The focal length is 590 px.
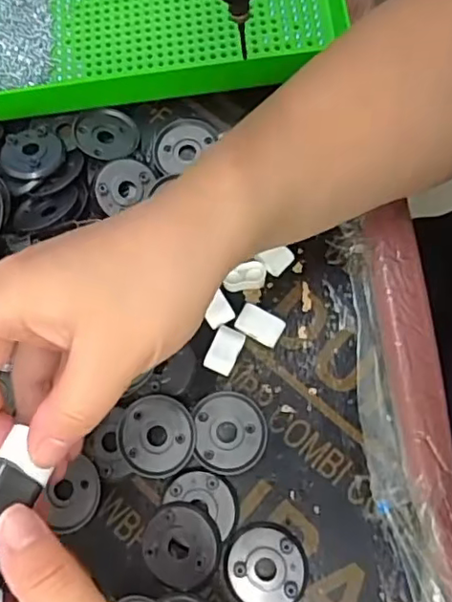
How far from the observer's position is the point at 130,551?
1.074ft

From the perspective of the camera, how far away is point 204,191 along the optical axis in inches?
9.47

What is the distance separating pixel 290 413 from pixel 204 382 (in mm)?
52

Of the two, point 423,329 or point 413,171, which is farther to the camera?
point 423,329

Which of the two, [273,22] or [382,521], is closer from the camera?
[382,521]

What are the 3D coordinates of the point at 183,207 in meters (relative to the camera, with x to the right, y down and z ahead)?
(-0.017, -0.037, 0.233)

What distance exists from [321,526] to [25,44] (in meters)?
0.355

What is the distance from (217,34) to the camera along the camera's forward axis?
1.277 feet

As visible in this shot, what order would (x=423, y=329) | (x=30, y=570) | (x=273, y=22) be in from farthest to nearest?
1. (x=273, y=22)
2. (x=423, y=329)
3. (x=30, y=570)

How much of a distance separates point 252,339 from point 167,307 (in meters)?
0.128

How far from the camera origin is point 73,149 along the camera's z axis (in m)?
0.372

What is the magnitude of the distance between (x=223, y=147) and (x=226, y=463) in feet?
0.567

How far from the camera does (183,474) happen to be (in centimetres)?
33.3

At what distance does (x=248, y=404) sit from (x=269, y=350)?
34 mm

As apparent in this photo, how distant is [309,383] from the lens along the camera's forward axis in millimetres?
347

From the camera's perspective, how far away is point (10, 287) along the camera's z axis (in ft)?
0.701

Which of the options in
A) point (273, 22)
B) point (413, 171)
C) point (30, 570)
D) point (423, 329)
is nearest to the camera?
point (30, 570)

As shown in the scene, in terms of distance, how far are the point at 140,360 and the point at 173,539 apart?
140 mm

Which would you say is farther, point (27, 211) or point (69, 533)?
point (27, 211)

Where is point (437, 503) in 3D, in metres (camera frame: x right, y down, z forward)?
(0.107, 0.103, 0.322)

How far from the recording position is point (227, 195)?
0.241 m

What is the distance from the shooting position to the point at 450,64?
30.3 centimetres

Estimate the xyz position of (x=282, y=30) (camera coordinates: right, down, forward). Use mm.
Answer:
(36, -180, 389)
